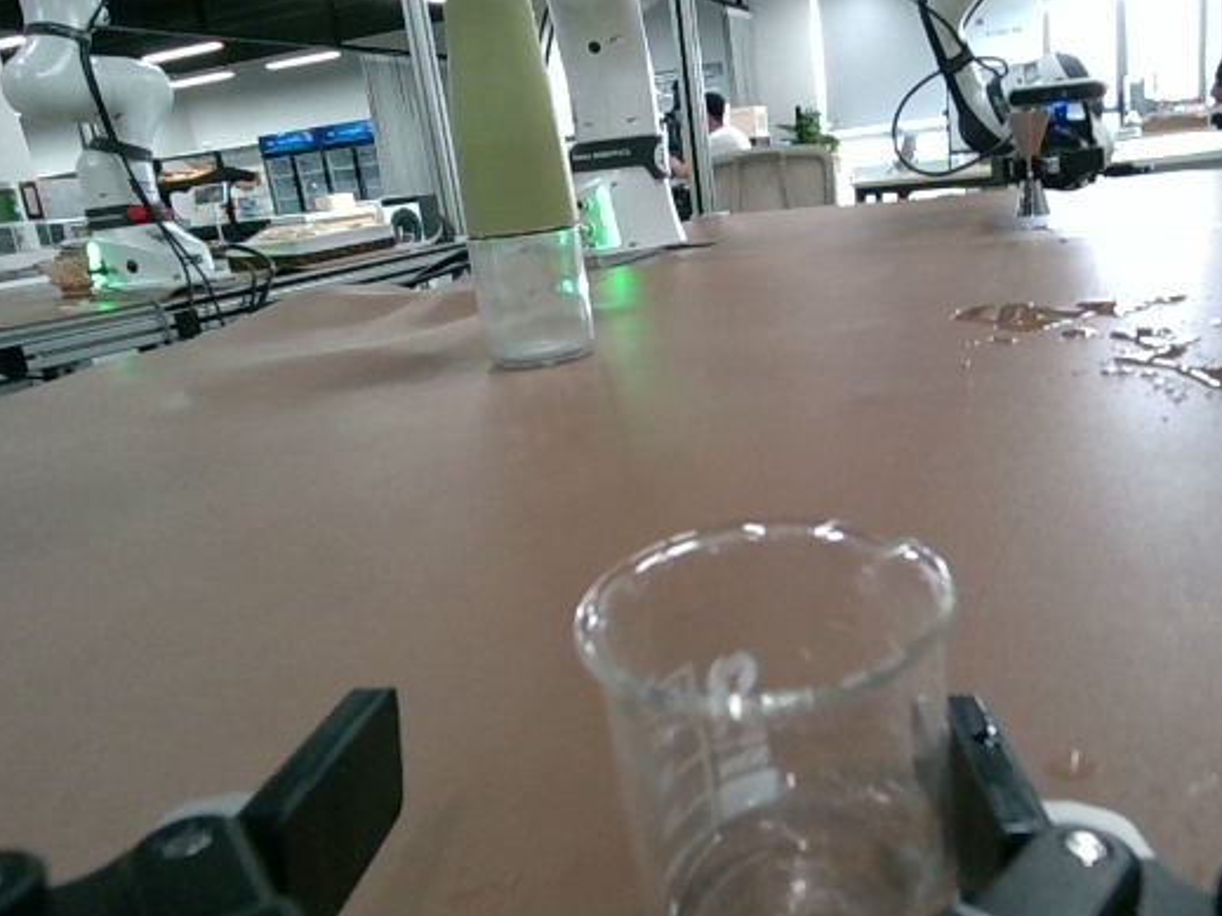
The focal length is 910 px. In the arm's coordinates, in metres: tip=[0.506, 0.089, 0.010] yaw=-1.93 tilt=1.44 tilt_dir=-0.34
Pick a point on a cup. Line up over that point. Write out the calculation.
Cup: pixel (764, 658)
Spot straight below the gripper: (690, 801)
Error right in the picture ≈ 0.016 m
Error up in the picture ≈ 0.015 m
Picture right, in the arm's axes = (cos(yaw), sin(yaw)) = (cos(-1.93), sin(-1.93)) = (-0.352, -0.936)
Picture up, in the arm's axes = (-sin(yaw), cos(yaw)) = (0.936, -0.352)
Move = error right · picture right + error up · picture up = 0.016 · (-0.352, -0.936) + 0.015 · (0.936, -0.352) = (0.008, -0.020) m
New position = tip + move = (0.506, 0.089) + (0.008, -0.020) = (0.514, 0.069) m
Length of the move = √(0.008² + (-0.020)²) = 0.022 m
Already lined up (within 0.02 m)? 0.022 ≥ 0.02, so no
